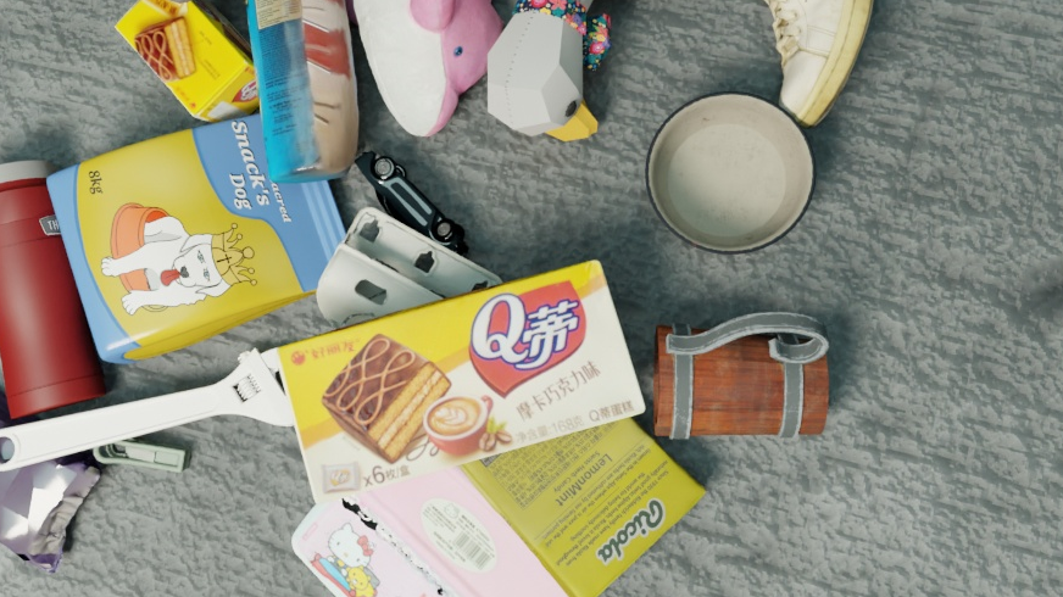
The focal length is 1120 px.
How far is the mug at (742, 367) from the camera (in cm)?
77.5
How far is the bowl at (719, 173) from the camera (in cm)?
81.2
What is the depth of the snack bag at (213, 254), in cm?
88.5
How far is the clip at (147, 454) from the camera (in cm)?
91.1
